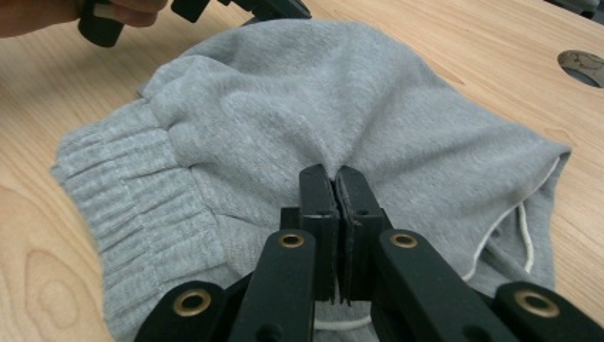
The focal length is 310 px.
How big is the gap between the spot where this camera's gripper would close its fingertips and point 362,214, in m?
0.034

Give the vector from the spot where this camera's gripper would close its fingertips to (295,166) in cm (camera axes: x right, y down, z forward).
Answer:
(-1.1, -0.8, 0.7)

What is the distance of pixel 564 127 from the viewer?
0.717 ft

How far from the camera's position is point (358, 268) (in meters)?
0.077

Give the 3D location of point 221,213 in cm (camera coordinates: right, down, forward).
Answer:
(-3.1, 1.6, 12.0)

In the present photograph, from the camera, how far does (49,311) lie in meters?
0.135

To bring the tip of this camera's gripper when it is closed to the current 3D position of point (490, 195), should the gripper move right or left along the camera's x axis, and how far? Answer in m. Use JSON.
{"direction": "right", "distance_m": 0.067}

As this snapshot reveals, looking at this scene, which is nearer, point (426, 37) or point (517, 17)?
point (426, 37)

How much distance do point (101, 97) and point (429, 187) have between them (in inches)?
8.32

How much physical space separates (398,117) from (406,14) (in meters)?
0.195

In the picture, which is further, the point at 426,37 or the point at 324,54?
the point at 426,37

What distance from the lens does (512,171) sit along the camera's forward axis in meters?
0.130

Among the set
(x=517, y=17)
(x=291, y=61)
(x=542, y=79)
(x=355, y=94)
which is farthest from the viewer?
(x=517, y=17)

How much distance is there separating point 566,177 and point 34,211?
308 mm

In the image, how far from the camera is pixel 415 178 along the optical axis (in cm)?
12.7

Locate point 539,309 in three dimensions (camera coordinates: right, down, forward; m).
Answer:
(0.041, 0.024, 0.053)

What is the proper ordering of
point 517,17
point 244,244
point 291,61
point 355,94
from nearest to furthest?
point 244,244 → point 355,94 → point 291,61 → point 517,17

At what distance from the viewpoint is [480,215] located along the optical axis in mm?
124

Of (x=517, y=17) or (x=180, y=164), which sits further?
(x=517, y=17)

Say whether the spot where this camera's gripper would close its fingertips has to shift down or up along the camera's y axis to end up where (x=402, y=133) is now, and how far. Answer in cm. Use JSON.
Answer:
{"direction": "up", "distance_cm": 2.3}

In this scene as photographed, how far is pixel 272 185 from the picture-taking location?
0.375 feet

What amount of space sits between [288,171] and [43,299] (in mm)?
126

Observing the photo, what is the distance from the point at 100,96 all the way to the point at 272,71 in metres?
0.129

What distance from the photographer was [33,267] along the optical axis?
5.71 inches

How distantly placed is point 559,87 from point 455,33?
0.094 meters

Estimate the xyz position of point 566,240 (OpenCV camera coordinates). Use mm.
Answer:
(146, 38, 169)

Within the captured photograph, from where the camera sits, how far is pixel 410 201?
4.73 inches
